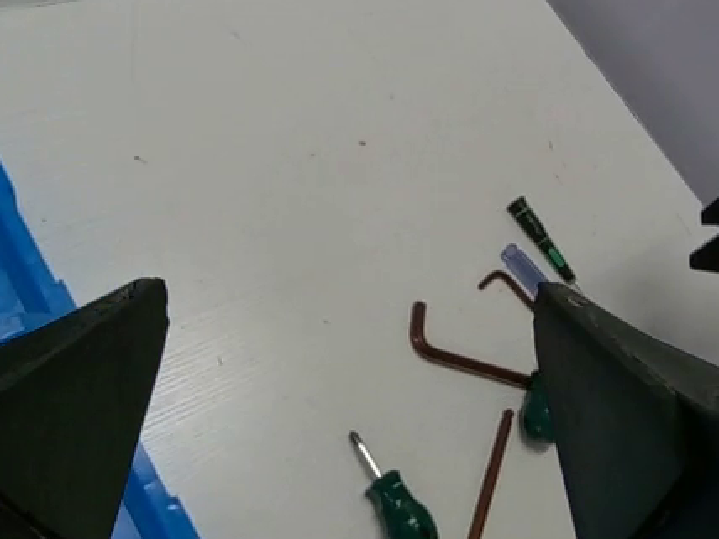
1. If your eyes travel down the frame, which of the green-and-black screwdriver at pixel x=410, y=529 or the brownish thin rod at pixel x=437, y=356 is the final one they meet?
The green-and-black screwdriver
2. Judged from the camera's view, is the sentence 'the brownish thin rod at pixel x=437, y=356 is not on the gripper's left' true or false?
True
